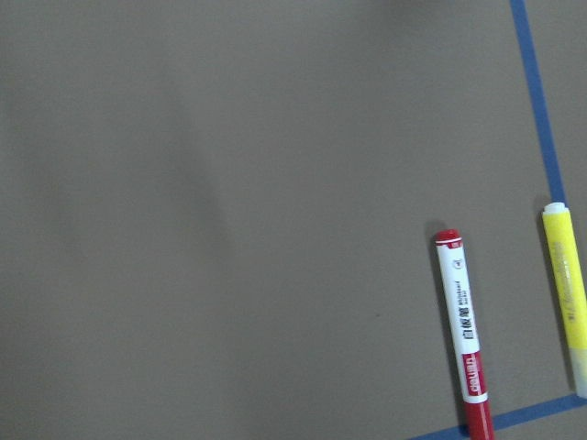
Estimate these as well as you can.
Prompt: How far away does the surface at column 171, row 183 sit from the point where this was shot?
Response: ~0.255 meters

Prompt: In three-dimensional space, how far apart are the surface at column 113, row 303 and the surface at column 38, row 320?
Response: ~0.045 meters

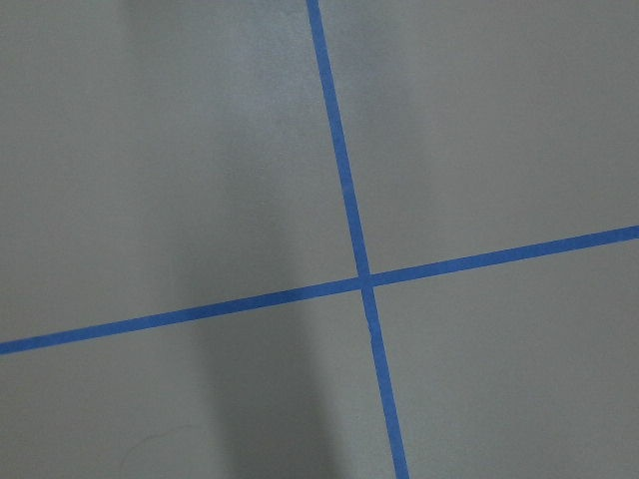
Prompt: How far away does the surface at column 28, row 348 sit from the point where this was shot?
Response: ~0.391 meters

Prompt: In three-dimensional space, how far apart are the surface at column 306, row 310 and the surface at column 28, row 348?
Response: ~0.240 meters

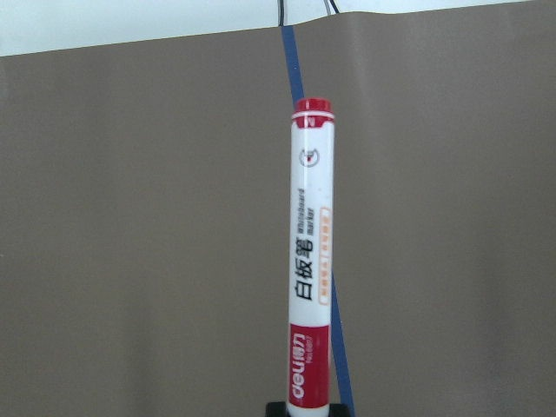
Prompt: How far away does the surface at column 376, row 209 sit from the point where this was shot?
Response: ~0.317 meters

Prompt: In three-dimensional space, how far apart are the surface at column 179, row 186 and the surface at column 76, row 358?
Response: ~0.153 meters

